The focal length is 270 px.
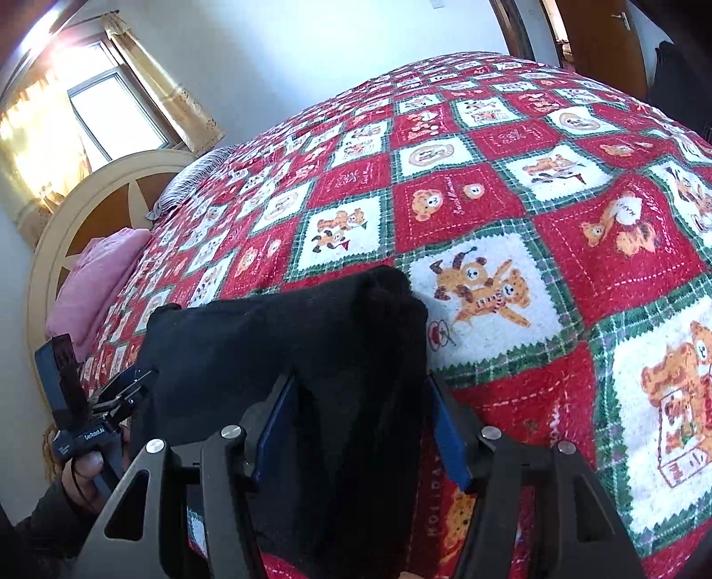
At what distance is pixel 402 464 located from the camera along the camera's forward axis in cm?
9.5

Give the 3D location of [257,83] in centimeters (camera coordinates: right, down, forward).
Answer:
(-85.4, -189.5, 162.3)

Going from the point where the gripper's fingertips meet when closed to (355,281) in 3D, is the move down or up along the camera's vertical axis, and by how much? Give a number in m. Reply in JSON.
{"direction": "up", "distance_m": 0.048}

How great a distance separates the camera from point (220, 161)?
1.220 m

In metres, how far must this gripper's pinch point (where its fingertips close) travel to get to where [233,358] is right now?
0.072

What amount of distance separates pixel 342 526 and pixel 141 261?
1026 mm

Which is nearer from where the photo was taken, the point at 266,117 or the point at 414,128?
the point at 414,128

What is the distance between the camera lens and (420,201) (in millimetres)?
204

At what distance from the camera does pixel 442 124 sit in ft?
0.994

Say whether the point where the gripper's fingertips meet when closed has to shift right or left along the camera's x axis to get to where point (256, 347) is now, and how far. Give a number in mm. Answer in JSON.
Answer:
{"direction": "left", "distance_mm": 55}

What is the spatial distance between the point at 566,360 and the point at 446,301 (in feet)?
0.229

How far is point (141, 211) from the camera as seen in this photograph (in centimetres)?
111.7

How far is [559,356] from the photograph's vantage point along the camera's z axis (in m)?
0.089

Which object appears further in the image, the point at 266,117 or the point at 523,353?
the point at 266,117

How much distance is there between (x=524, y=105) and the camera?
0.831 ft

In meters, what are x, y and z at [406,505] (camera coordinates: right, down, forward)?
(0.019, 0.079, 0.086)

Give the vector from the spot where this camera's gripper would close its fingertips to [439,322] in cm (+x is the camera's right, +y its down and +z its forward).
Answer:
(4.0, -2.8, 0.4)

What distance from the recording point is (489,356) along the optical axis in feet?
0.358

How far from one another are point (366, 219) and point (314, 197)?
10.5cm

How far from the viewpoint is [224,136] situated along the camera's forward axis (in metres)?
1.547

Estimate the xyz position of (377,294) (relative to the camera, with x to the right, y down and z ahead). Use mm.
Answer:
(9, -5, 125)

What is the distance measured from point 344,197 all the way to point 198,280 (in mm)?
233

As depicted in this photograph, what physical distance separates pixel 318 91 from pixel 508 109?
85.26 inches

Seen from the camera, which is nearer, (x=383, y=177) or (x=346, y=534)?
(x=346, y=534)

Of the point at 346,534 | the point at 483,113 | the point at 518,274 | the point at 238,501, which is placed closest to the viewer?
the point at 238,501

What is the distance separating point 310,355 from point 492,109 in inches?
15.70

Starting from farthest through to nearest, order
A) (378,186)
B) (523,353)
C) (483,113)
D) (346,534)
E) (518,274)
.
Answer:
(483,113)
(378,186)
(518,274)
(523,353)
(346,534)
